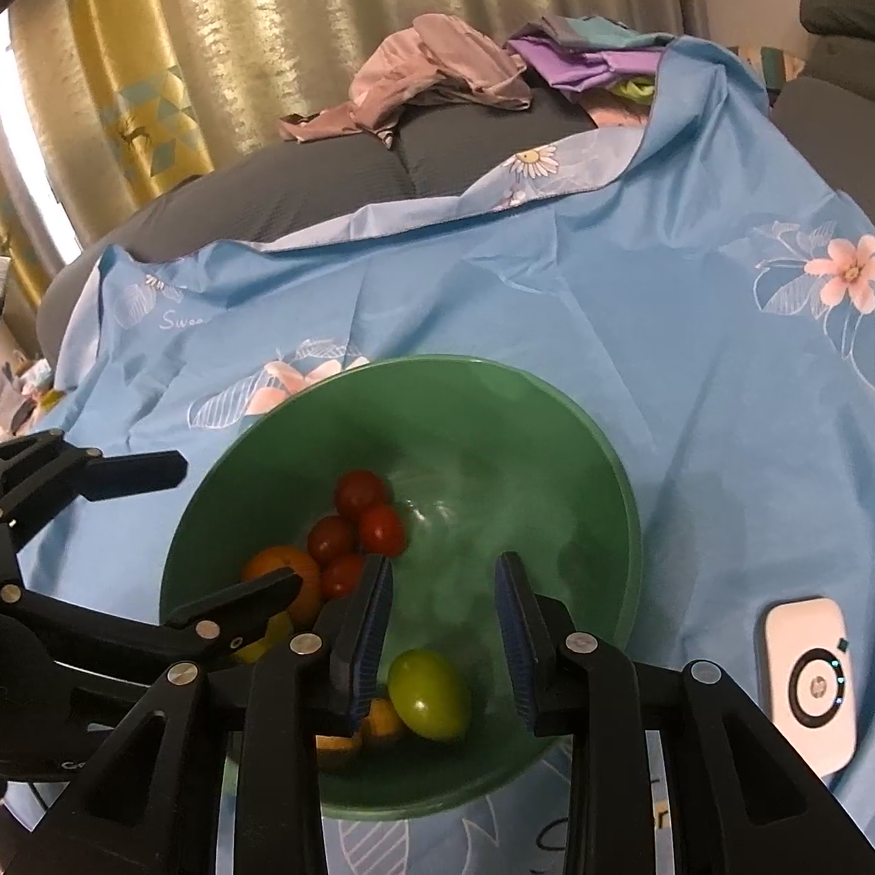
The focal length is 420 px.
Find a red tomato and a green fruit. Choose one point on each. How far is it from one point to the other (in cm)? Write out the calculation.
Red tomato: at (379, 528), depth ≈ 22.0 cm
Green fruit: at (428, 691), depth ≈ 15.0 cm
Difference in the image plane ≈ 6.3 cm
Depth difference = 22.0 − 15.0 = 7.0 cm
Straight-line distance = √(difference in the image plane² + depth difference²) = √(6.3² + 7.0²) = 9.4 cm
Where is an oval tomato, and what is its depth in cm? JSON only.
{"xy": [330, 537], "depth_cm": 22.0}
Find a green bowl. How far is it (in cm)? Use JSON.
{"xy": [489, 460], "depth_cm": 22.3}
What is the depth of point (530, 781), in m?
0.14
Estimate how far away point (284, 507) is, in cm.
23.1
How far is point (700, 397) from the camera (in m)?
0.26
